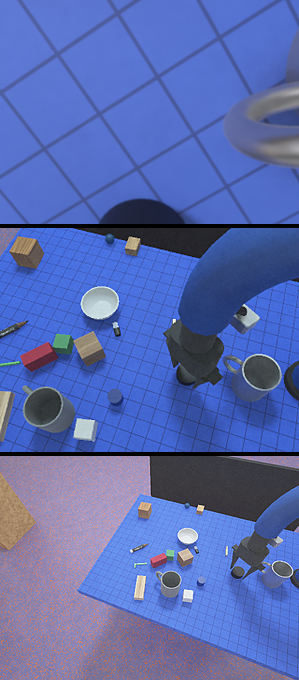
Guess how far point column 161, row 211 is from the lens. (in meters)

roughly 0.143 m

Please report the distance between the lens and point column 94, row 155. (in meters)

roughly 0.147 m

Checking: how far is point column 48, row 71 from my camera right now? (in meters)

roughly 0.139 m

